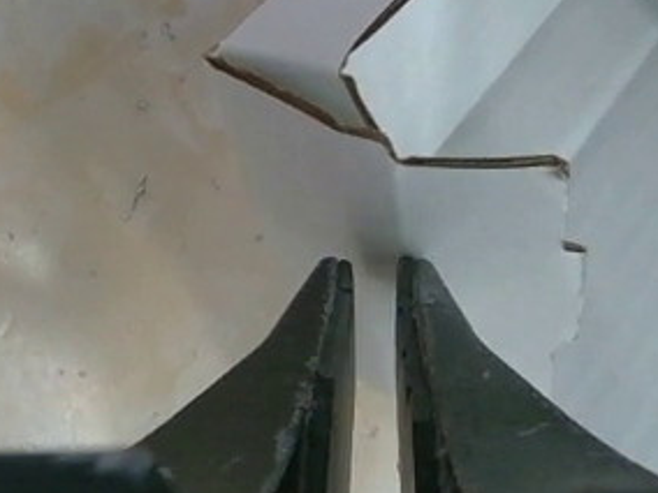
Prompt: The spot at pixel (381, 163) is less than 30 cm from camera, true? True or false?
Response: True.

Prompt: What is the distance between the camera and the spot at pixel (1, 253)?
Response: 20.8 cm from the camera.

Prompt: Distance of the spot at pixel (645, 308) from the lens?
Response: It's 20.9 cm away.

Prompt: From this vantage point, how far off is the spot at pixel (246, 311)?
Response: Estimated at 24.3 cm.

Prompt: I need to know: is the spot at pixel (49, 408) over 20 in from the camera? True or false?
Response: False.

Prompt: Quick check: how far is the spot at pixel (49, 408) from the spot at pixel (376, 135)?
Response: Somewhere around 11.1 cm.

